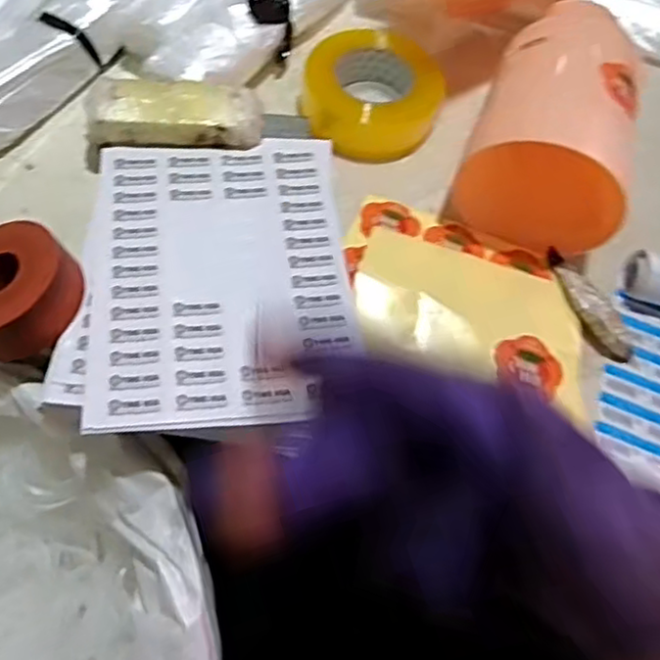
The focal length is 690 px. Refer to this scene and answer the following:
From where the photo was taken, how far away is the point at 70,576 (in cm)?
58.9

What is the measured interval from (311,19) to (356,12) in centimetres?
8.0

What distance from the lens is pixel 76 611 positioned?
1.914 feet

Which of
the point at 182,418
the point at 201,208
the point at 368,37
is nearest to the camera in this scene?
the point at 182,418

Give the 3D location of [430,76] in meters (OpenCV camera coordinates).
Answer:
(0.100, -0.254, 0.673)

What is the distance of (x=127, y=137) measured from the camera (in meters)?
0.587

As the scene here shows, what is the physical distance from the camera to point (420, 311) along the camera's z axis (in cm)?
58.0

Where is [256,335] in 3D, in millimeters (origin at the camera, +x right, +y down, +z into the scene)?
(-58, 3, 528)

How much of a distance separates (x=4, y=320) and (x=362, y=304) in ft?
0.942

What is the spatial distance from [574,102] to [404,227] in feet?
0.568

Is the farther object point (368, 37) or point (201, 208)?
point (368, 37)

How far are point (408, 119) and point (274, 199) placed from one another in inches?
7.47

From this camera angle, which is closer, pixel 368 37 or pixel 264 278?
pixel 264 278

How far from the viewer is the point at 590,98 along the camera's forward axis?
570mm

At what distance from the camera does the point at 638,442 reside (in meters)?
0.575

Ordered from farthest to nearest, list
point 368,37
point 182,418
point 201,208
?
point 368,37 → point 201,208 → point 182,418

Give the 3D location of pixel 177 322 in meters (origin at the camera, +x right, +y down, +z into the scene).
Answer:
(-0.119, -0.007, 0.525)

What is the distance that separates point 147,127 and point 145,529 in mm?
333

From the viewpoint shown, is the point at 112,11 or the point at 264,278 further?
the point at 112,11

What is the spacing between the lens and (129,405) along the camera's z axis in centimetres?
49.4

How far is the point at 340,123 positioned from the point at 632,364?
33.4 cm

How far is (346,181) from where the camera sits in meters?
0.674

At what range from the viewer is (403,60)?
67.3 centimetres
